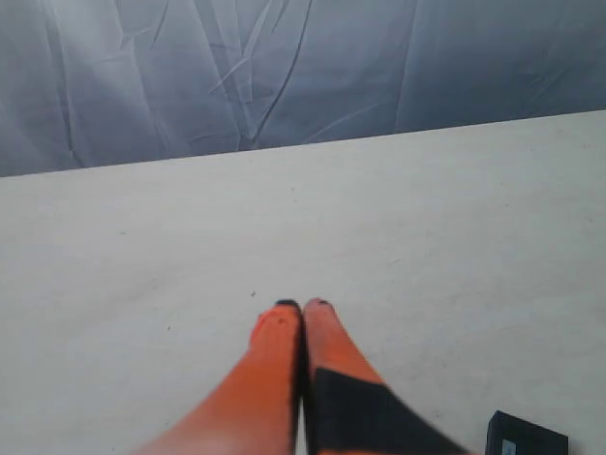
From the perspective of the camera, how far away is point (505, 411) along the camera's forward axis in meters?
0.415

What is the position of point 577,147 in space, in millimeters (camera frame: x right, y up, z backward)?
(401, 117, -702)

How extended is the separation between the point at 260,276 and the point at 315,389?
1.374 ft

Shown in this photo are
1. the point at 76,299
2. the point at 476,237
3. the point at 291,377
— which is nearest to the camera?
the point at 291,377

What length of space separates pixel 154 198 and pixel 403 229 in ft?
0.992

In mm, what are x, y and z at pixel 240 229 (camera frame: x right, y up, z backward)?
(-72, -3, -551)

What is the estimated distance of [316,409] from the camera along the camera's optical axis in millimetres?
85

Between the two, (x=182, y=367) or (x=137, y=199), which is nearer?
(x=182, y=367)

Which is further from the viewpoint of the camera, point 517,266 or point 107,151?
point 107,151

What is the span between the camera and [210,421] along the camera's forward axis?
0.068m

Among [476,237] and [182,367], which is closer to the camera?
[182,367]

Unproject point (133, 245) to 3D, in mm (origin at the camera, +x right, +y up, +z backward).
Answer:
(-187, -19, -526)

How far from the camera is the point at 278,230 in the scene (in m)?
0.553

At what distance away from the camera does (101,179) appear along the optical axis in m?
0.600

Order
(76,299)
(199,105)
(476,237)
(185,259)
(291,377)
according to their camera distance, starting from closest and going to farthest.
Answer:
(291,377) → (76,299) → (185,259) → (476,237) → (199,105)

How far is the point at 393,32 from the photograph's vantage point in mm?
719

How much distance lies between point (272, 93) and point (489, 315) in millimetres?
463

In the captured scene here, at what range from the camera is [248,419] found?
0.069m

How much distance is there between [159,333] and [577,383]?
381mm

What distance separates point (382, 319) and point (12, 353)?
0.340 metres

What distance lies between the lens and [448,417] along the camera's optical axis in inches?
16.13

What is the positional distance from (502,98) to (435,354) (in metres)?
0.587

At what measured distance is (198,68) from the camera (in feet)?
2.272
